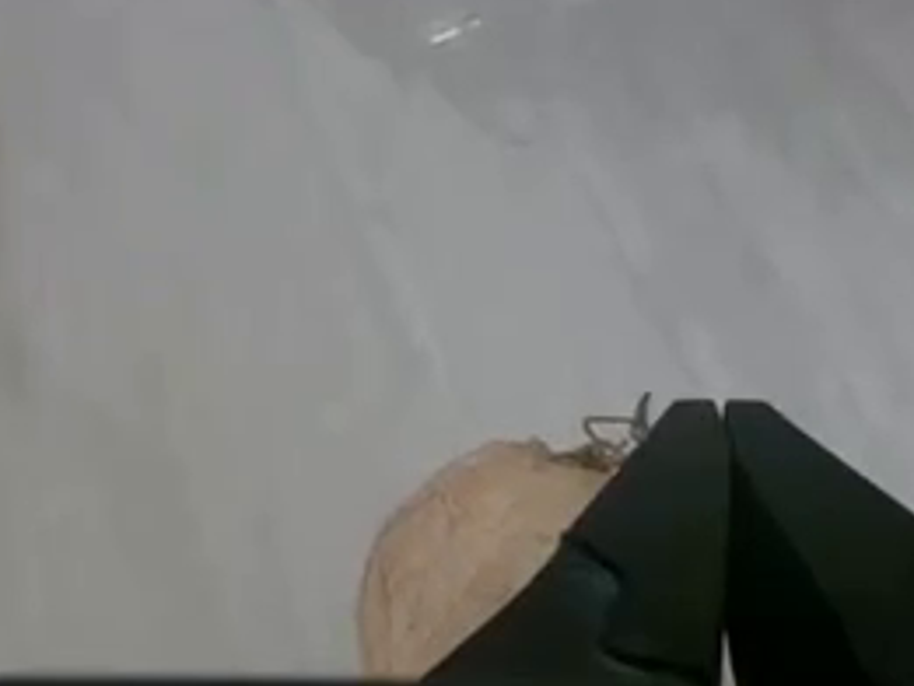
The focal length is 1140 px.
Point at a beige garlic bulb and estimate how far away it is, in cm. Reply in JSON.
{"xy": [485, 572], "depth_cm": 12.6}
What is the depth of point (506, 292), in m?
0.189
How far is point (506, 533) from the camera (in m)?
0.128
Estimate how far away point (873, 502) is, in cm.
8.1
